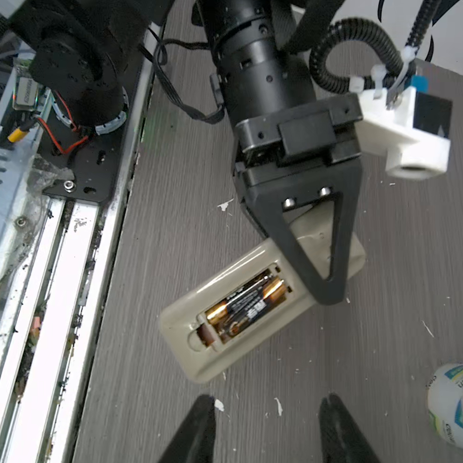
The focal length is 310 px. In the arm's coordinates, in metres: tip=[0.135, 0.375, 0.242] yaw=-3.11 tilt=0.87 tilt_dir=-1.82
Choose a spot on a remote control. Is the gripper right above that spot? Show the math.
Remote control: at (182, 331)
Going straight down, the gripper lands at: (214, 385)
Gap right in the image ~ -0.021 m
Gap up in the image ~ 0.028 m
Image right, in the arm's axes = (cos(yaw), sin(yaw)) = (cos(-3.11), sin(-3.11)) = (-1.000, -0.032)
Image up, in the arm's axes = (-sin(yaw), cos(yaw)) = (0.032, -1.000)
Move = gap right * image right + gap up * image up = -0.021 * (-1.000, -0.032) + 0.028 * (0.032, -1.000) = (0.022, -0.027) m
Goal = tip + move = (0.135, 0.375) + (0.022, -0.027) = (0.157, 0.348) m
Distance to move = sqrt(0.022**2 + (-0.027)**2) = 0.035 m
Lined up (within 0.02 m)? 0.035 >= 0.02, so no
